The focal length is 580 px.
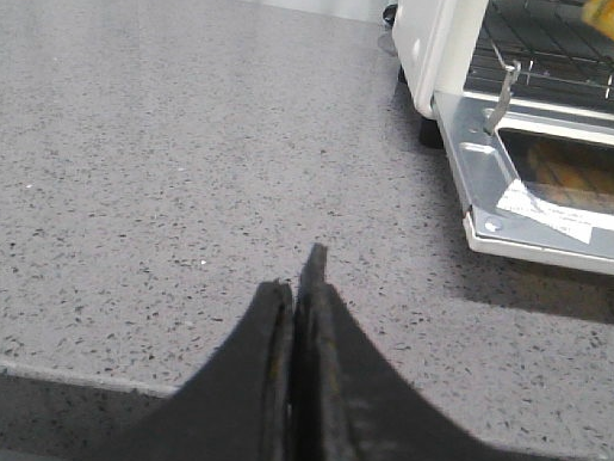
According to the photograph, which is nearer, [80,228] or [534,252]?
[534,252]

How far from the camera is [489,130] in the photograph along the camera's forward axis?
317mm

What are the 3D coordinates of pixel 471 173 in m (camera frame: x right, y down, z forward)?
(0.077, -0.027, 0.273)

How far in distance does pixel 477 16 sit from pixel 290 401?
0.966ft

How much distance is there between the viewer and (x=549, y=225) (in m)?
0.241

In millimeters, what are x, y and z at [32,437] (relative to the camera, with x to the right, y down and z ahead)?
(-89, 67, 195)

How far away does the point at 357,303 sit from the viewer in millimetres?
238

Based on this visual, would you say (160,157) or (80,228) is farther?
(160,157)

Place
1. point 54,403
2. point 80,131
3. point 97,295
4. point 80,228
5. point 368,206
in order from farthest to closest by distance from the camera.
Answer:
point 80,131 → point 368,206 → point 80,228 → point 97,295 → point 54,403

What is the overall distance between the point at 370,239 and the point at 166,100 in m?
0.197

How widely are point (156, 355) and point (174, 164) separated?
0.144m

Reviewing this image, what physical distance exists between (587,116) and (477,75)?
73 millimetres

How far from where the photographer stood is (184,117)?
1.235ft

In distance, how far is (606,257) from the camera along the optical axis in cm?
23.2

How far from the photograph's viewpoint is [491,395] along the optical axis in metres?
0.207

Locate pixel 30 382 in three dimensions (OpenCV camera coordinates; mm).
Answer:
(-86, 47, 186)

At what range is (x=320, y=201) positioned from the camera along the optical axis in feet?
1.009

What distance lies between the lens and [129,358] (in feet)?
0.645

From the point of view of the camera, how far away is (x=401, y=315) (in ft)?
0.773

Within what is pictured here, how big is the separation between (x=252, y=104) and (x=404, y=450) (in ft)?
1.222

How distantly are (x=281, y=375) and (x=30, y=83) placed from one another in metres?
0.366

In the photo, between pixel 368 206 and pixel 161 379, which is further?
pixel 368 206

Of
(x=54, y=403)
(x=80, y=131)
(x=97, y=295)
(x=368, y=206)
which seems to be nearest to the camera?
(x=54, y=403)
